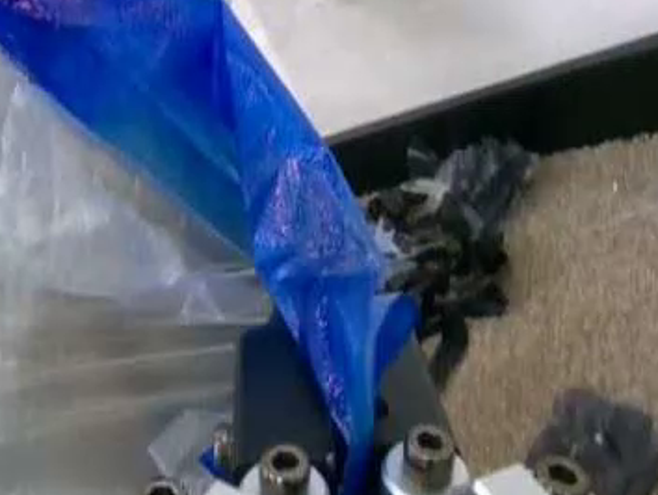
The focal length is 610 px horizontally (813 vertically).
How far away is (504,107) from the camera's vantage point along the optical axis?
1.523ft

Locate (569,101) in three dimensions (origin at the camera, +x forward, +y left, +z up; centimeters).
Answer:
(44.3, -16.2, 7.4)

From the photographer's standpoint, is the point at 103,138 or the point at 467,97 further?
the point at 467,97

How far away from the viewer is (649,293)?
347mm

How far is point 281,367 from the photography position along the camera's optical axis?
11.7 centimetres

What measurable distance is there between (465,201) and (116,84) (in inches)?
14.60

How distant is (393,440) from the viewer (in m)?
0.106

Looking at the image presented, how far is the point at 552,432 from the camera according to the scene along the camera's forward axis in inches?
12.64

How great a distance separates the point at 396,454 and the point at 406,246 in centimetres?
36.1

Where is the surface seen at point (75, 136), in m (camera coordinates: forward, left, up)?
(0.118, 0.051, 0.017)

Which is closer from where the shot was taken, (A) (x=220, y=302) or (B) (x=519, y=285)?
(A) (x=220, y=302)

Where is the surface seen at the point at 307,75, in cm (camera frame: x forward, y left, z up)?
(53.0, 2.1, 11.1)

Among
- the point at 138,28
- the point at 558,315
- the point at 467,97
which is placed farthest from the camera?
the point at 467,97

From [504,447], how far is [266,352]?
0.803 ft

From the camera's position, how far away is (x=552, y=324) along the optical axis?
0.368 meters

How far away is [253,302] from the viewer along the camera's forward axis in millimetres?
130

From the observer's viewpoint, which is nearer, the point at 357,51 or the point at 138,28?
the point at 138,28

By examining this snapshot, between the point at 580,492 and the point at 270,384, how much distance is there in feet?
0.172

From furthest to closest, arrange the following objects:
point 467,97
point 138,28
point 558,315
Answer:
point 467,97 > point 558,315 > point 138,28

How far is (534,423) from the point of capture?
0.332 meters

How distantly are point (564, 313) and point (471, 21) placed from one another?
0.172 metres

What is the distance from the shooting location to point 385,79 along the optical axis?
501 mm

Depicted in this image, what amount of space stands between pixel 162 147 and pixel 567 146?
0.393 meters
